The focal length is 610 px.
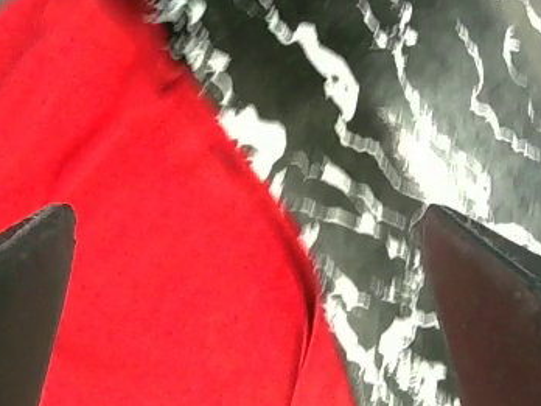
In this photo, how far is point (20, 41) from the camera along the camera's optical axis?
32.0 cm

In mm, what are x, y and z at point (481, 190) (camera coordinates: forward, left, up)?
(322, -110, 7)

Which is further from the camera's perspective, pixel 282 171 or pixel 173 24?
pixel 282 171

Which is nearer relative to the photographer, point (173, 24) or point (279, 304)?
point (173, 24)

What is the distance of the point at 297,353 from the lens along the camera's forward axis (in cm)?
36.6

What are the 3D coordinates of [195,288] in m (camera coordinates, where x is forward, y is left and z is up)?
(0.359, 0.044, -0.049)

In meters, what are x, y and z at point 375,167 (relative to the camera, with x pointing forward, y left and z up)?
(0.324, -0.055, 0.019)

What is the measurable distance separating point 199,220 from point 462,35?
6.70 inches

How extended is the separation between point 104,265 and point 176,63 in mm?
128

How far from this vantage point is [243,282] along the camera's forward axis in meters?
0.354

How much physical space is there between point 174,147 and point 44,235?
207mm

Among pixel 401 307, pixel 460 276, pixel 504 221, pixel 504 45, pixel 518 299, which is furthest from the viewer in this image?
pixel 401 307

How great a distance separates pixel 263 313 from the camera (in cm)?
36.0

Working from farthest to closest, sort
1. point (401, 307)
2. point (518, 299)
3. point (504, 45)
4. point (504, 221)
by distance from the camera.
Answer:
point (401, 307) > point (504, 221) > point (504, 45) > point (518, 299)

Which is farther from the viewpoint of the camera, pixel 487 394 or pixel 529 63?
pixel 529 63

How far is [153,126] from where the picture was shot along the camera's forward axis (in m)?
0.329

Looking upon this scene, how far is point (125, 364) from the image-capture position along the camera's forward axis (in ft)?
1.239

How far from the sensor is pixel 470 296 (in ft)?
0.402

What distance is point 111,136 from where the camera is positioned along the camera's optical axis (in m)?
0.333

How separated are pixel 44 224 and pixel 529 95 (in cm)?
25.5

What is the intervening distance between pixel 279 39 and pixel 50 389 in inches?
10.11

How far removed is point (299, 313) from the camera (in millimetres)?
357

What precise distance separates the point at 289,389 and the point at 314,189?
12.6 cm
